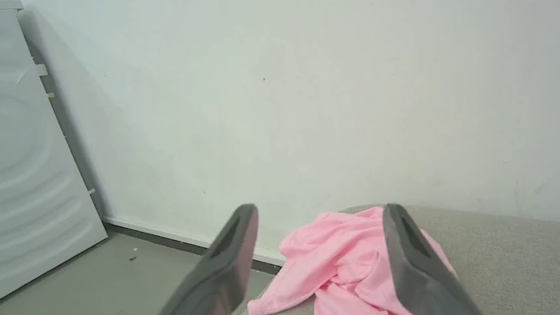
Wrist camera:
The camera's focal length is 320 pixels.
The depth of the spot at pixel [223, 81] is 81 cm.
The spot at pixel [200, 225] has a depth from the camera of 113 cm.
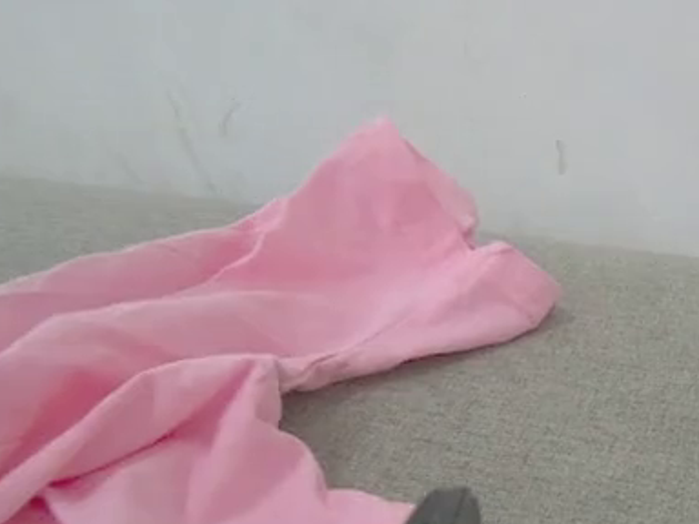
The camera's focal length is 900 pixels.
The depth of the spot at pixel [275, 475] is 26 cm.
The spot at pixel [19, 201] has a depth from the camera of 53 cm.
